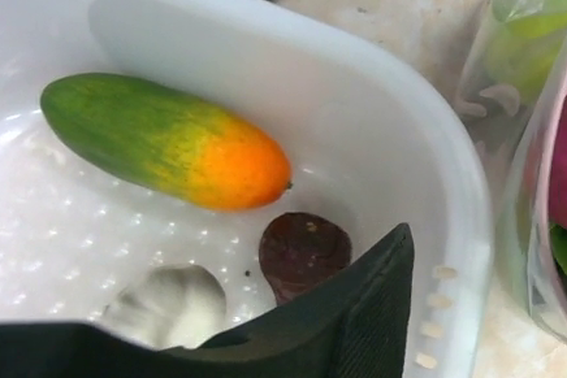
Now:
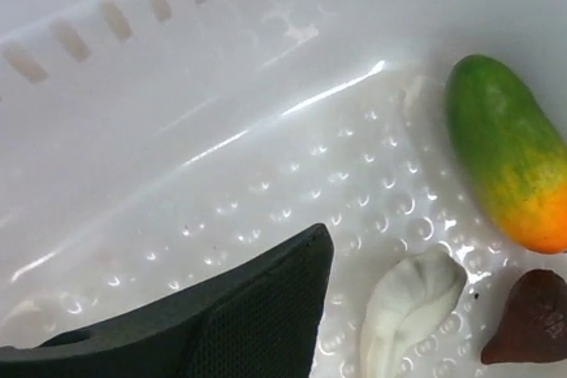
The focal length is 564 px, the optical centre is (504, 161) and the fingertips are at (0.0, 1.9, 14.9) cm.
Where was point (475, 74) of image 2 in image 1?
[51, 104]
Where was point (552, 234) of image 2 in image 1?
[241, 189]
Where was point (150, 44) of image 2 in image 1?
out of view
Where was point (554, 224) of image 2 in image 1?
[233, 180]
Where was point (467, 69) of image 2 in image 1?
[45, 102]
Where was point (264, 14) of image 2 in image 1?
out of view
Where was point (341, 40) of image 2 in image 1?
out of view
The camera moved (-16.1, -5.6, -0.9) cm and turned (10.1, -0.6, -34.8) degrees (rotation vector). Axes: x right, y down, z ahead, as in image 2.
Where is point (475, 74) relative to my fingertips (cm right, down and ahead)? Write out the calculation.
In image 1: (51, 104)
Lens distortion: small
Corrected for the turn = (51, 104) rotated by (-10.1, 0.6, 34.8) degrees = (158, -37)
Disparity in x = 158 - 475 = -317 px
Pixels from centre = 158 - 504 = -346 px
Depth = (focal length * move right - pixels from centre * move ahead) / disparity = (564 * (-16.1) - (-346) * (-0.9)) / (-317) = (-9080.4 - 311.4) / (-317) = -9391.8 / (-317) = 29.6 cm
Right of the camera = (x - centre x) * depth / focal length = (475 - 504) * 29.6 / 564 = -1.5 cm
Down from the camera = (y - centre y) * depth / focal length = (74 - 161) * 29.6 / 564 = -4.6 cm
From the fingertips = (right, down, depth) - fingertips = (-1.5, -4.6, 29.6) - (0.0, 1.9, 14.9) = (-1.5, -6.5, 14.7) cm
Would closing now pinch that exact spot? no
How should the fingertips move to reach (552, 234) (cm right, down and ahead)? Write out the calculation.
In image 1: (241, 189)
Lens distortion: small
Corrected for the turn = (241, 189) rotated by (-10.1, 0.6, 34.8) degrees = (250, 129)
Disparity in x = 250 - 552 = -302 px
Pixels from centre = 250 - 504 = -254 px
Depth = (focal length * move right - pixels from centre * move ahead) / disparity = (564 * (-16.1) - (-254) * (-0.9)) / (-302) = (-9080.4 - 228.6) / (-302) = -9309 / (-302) = 30.8 cm
Right of the camera = (x - centre x) * depth / focal length = (552 - 504) * 30.8 / 564 = 2.6 cm
Down from the camera = (y - centre y) * depth / focal length = (234 - 161) * 30.8 / 564 = 4.0 cm
From the fingertips = (right, down, depth) - fingertips = (2.6, 4.0, 30.8) - (0.0, 1.9, 14.9) = (2.6, 2.1, 15.9) cm
Would closing now pinch that exact spot? no
